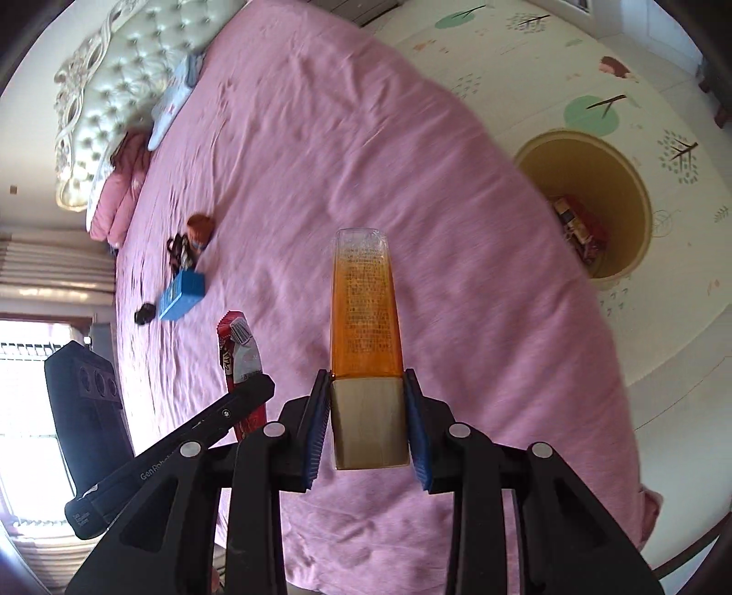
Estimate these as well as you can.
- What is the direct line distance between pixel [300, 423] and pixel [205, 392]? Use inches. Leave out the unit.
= 17.2
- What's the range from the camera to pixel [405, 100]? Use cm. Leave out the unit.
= 24.0
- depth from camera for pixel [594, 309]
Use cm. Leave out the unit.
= 15.8
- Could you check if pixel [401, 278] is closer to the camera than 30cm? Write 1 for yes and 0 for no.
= 1
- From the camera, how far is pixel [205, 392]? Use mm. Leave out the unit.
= 421
